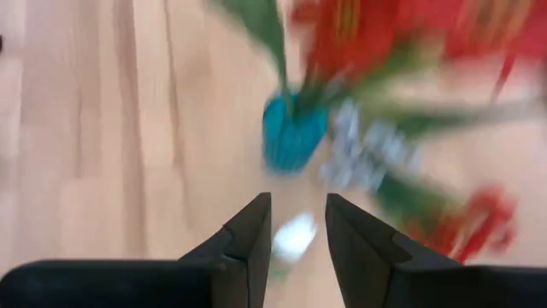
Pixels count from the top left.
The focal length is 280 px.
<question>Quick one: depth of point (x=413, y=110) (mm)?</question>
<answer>~350 millimeters.</answer>
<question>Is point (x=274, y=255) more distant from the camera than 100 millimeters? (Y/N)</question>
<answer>Y.</answer>
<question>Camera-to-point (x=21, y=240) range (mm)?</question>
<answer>~291 millimeters.</answer>
